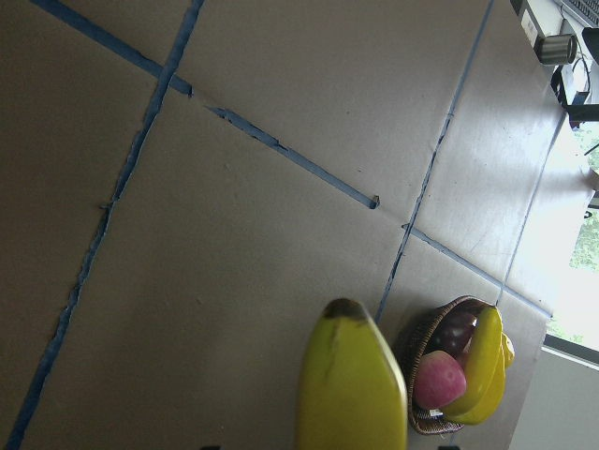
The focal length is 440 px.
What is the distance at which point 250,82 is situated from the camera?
0.39 m

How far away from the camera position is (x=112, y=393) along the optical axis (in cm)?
35.6

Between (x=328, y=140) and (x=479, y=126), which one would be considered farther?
(x=479, y=126)

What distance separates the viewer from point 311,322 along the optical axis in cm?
50.6

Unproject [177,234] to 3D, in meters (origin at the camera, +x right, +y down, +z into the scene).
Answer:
(-0.104, 0.006, 0.368)

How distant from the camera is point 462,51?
613mm

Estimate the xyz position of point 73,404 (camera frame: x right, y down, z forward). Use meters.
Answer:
(-0.175, 0.137, 0.335)

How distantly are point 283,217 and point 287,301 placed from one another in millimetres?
94

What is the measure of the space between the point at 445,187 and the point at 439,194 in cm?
1.6

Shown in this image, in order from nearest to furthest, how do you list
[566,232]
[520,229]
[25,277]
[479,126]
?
[25,277] < [479,126] < [520,229] < [566,232]

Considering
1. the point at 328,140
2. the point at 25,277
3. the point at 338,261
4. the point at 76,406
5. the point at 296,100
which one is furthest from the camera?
the point at 338,261

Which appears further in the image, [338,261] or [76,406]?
[338,261]

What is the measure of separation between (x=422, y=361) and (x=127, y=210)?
0.47 meters

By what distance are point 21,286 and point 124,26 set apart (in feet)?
0.64

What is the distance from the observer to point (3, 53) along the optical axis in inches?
10.43

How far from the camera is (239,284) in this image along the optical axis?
424 mm

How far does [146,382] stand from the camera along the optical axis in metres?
0.37

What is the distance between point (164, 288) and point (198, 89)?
0.17 meters

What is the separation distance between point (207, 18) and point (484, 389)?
23.58 inches

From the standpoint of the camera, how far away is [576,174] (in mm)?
1065

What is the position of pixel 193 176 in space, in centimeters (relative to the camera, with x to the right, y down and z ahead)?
(-9.0, -4.3, 36.8)

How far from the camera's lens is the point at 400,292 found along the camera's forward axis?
0.62m

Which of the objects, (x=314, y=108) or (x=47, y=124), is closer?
(x=47, y=124)
